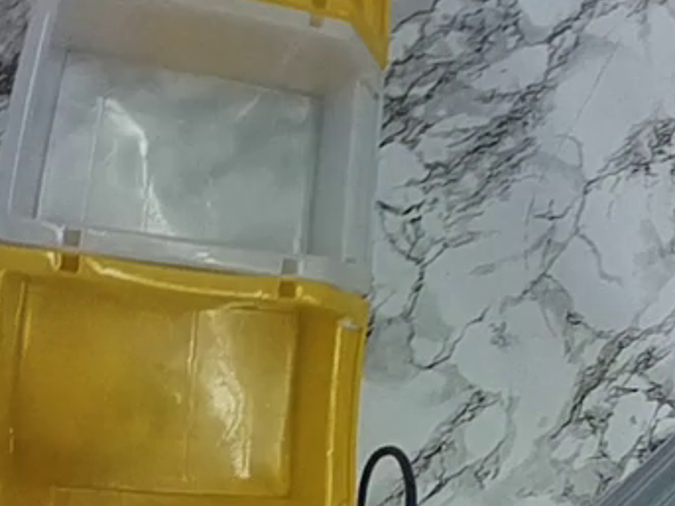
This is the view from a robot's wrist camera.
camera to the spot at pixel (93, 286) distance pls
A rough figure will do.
27 cm.

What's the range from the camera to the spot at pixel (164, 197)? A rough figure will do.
33 cm.

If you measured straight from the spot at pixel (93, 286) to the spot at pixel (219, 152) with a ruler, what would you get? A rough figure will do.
11 cm.

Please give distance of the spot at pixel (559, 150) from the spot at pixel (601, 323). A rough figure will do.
12 cm.

